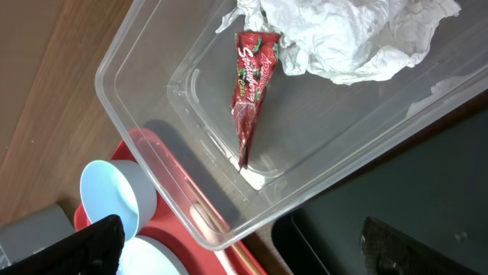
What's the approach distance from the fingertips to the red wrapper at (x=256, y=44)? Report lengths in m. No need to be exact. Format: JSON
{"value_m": 0.17}
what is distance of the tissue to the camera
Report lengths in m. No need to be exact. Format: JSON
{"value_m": 0.15}
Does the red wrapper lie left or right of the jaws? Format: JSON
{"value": "right"}
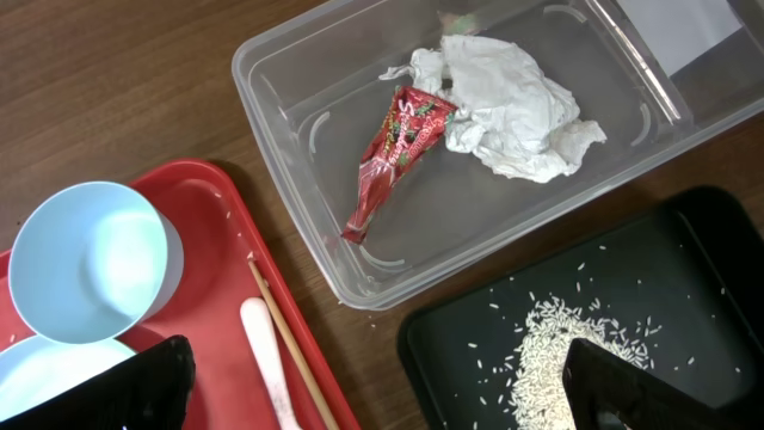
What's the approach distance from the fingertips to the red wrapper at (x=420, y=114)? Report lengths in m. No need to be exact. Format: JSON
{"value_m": 0.25}
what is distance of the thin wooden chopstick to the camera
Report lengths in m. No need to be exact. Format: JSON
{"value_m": 0.30}
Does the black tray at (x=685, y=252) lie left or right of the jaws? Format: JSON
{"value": "right"}
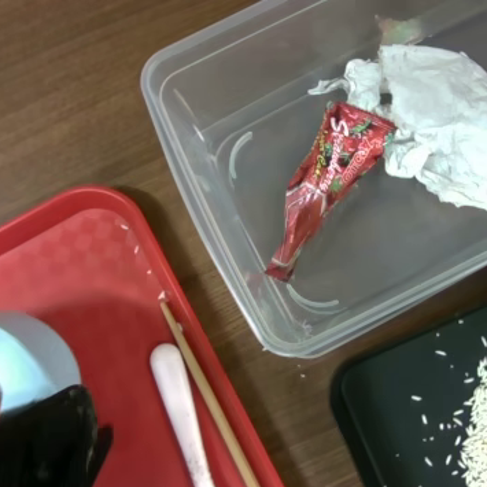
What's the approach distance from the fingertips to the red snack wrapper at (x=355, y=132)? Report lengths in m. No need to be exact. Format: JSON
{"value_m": 0.25}
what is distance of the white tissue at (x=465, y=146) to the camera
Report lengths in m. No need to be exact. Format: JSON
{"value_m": 0.27}
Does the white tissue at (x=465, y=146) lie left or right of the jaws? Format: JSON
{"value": "right"}
